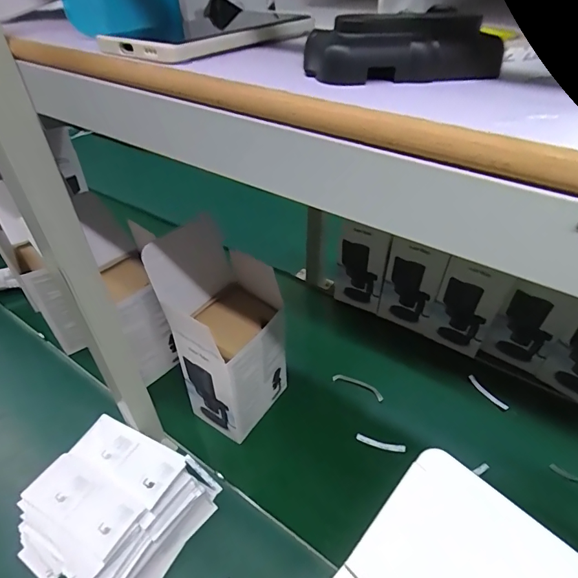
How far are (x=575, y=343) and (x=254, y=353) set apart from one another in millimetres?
584

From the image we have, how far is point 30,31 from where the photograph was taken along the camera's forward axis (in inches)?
13.97

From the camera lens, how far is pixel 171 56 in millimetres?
236

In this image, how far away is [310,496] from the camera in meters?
0.688

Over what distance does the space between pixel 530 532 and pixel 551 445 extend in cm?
44.7

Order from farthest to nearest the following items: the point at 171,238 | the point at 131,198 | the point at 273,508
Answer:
the point at 131,198
the point at 273,508
the point at 171,238

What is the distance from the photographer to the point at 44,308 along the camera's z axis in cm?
80.7

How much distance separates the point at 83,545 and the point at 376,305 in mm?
688

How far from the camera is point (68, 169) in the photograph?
3.830 feet

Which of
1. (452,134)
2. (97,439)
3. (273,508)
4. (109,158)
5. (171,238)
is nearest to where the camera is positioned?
(452,134)

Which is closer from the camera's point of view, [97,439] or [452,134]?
[452,134]

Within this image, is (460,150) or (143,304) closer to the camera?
(460,150)

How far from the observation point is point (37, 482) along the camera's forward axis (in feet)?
1.947

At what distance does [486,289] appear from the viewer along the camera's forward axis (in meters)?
0.732

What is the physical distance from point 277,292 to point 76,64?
390 millimetres

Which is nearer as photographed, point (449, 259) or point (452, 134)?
point (452, 134)

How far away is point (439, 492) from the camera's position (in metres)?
0.358

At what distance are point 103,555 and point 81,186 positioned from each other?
1.095m

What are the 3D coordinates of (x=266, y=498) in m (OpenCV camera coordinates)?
(-0.041, 0.376, 0.706)

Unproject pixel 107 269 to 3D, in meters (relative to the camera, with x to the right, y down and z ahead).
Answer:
(-0.334, -0.036, 0.725)

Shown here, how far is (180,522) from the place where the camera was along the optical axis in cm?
58.8

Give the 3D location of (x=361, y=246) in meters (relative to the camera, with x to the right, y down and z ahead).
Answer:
(0.157, -0.091, 0.844)

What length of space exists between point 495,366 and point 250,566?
0.599 metres
